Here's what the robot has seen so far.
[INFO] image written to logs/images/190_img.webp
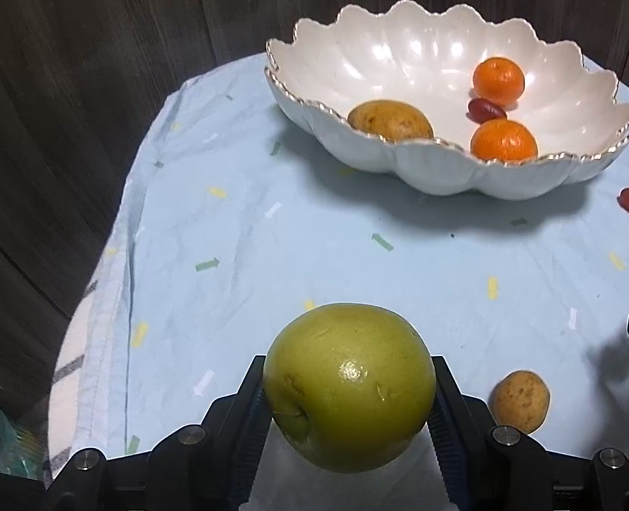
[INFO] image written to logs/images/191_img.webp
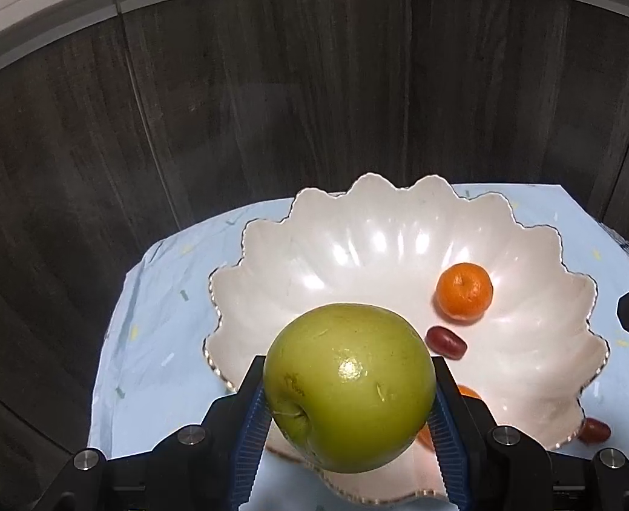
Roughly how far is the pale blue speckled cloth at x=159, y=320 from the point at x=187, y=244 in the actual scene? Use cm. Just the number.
10.8
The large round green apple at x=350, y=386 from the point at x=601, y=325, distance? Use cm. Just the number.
31.4
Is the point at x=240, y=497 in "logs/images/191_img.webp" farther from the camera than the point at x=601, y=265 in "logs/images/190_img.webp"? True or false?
false
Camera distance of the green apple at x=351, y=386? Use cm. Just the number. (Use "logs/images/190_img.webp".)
7.9
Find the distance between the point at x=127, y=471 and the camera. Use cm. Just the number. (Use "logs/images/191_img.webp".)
6.5
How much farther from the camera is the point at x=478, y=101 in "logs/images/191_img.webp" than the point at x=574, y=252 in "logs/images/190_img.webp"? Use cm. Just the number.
31.1
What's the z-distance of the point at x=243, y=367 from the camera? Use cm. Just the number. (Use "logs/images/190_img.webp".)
16.8
